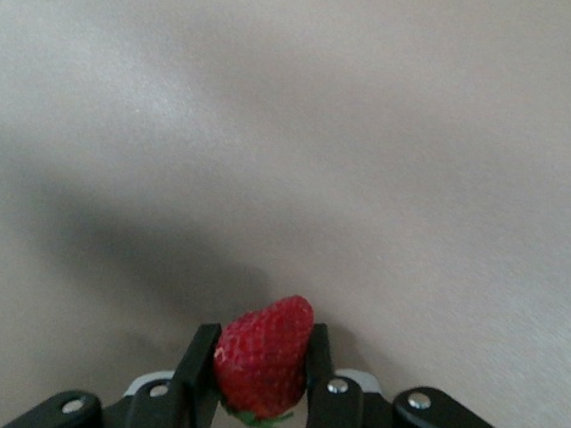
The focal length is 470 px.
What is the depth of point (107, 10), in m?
0.23
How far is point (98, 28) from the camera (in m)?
0.23
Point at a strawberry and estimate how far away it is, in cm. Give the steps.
Position in the image: (262, 357)
Endpoints: (252, 412), (269, 306)
Apparent size = √((269 - 252)² + (412 - 306)²) = 107 px
Actual size ≈ 3.0 cm
Depth = focal length × actual size / apparent size = 470 × 3.0 / 107 = 13.2 cm
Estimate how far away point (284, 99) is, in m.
0.20
